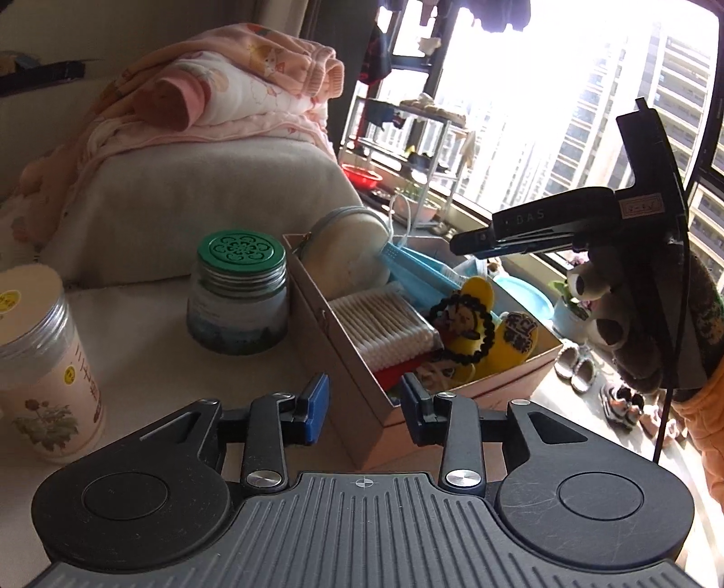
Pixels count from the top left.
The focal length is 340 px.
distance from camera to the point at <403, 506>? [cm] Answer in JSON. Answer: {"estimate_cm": 5.1}
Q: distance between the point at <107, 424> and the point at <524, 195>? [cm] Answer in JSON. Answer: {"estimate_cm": 236.4}
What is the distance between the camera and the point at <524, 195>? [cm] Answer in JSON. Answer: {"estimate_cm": 201.1}
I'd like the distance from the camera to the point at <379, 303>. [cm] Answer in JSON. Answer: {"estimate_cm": 26.3}
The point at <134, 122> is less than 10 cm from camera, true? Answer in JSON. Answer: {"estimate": false}
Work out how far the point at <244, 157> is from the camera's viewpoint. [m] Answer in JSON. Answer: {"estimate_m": 0.277}
